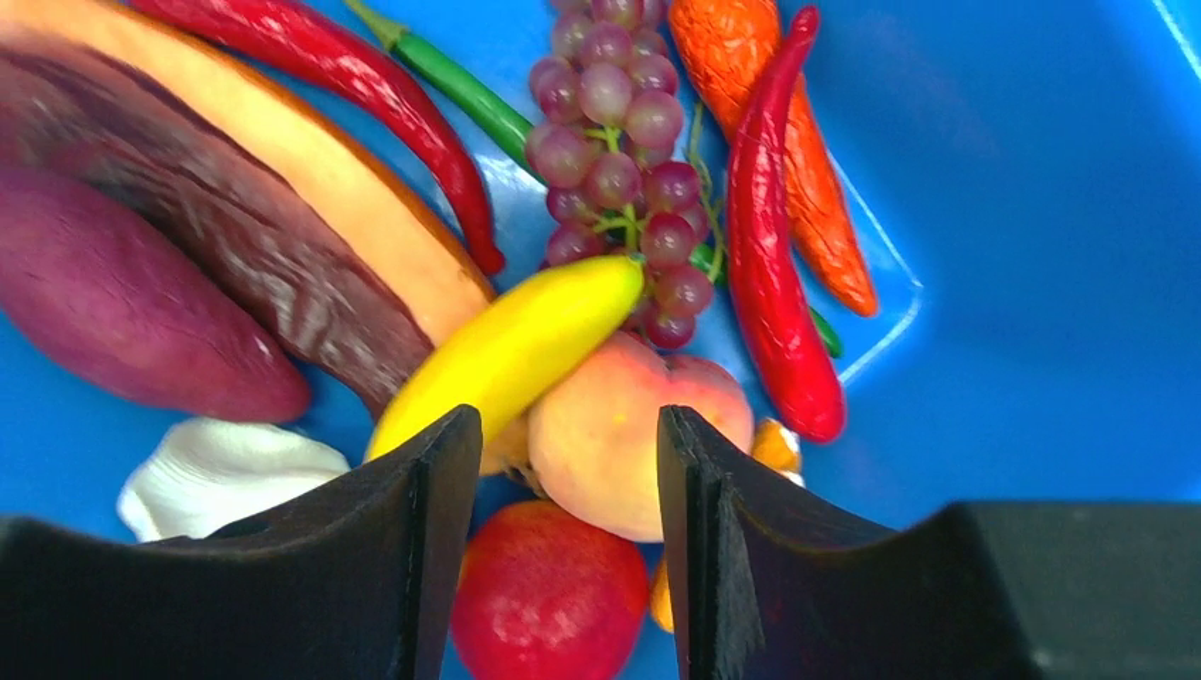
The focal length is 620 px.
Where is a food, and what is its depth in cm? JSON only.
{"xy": [111, 301], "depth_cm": 17.6}
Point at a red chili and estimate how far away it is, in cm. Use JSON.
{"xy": [798, 376], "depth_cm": 22.9}
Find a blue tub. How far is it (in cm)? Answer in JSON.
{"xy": [1007, 109], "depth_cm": 16.9}
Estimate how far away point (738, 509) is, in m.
0.081
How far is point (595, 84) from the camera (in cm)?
19.2
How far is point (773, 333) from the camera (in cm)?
22.3
